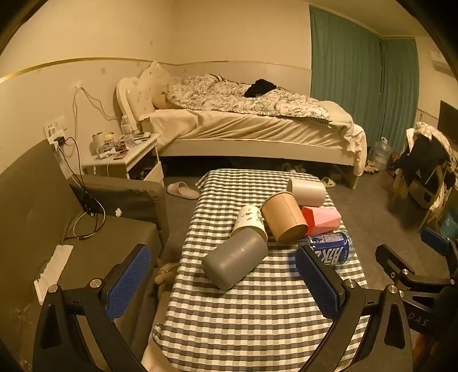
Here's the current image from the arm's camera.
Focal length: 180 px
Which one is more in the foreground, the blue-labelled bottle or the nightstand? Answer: The blue-labelled bottle sits closer.
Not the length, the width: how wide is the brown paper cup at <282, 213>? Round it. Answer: 7cm
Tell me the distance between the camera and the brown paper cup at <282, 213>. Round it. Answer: The brown paper cup at <282, 213> sits about 33cm away.
